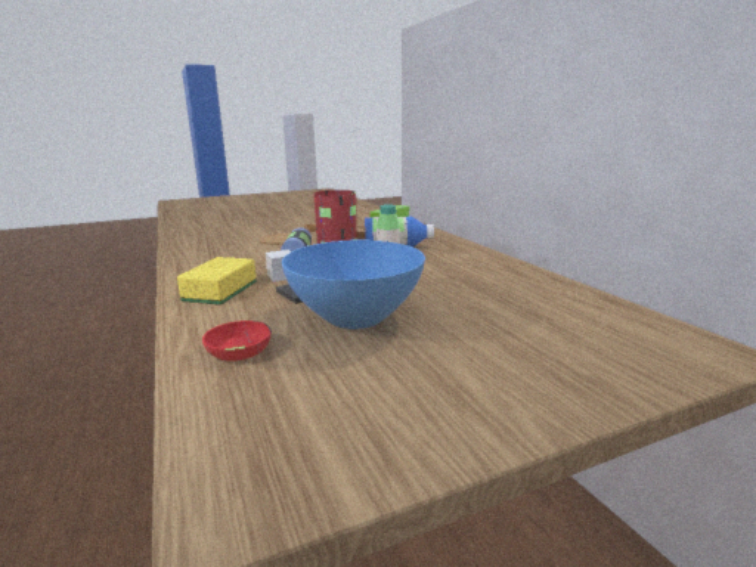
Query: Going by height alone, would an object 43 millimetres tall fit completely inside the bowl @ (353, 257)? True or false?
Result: True
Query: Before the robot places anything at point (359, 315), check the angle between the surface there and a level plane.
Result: ~50°
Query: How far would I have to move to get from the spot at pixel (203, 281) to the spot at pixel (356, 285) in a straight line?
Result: ~276 millimetres
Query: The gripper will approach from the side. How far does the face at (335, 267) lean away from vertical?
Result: ~30°
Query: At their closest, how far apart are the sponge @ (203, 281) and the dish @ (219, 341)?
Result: ~117 millimetres
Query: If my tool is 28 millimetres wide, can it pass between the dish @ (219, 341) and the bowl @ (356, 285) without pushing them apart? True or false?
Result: True
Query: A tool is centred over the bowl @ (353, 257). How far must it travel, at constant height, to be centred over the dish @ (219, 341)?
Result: ~160 millimetres
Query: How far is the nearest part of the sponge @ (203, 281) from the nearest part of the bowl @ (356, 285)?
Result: ~119 millimetres
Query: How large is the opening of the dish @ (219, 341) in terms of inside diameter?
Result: ~73 millimetres
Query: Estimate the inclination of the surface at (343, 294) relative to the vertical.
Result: ~19°
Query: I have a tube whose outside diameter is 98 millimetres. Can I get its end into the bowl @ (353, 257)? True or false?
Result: True
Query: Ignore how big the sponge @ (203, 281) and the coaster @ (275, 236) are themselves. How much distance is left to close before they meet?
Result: ~233 millimetres
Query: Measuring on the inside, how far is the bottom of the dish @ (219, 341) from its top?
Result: ~17 millimetres
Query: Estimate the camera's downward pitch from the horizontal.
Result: ~19°
